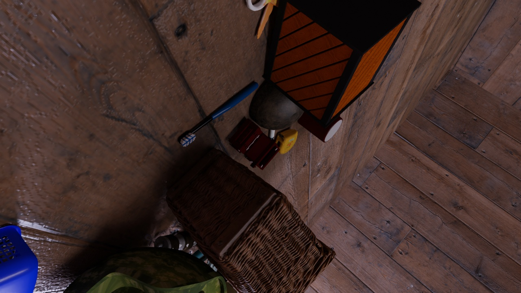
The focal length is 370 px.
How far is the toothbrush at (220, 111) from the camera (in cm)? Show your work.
Edges: (180, 143), (257, 83)
True span across the view ≈ 15.5 cm
Apparent span = √((257 - 180)² + (143 - 83)²) = 98 px
Distance = focal length × true span / apparent span = 370 × 15.5 / 98 = 58.5 cm
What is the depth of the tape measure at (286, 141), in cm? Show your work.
Edges: (286, 129), (286, 153)
True span across the view ≈ 5.7 cm
Apparent span = 153 - 129 = 24 px
Distance = focal length × true span / apparent span = 370 × 5.7 / 24 = 87.9 cm
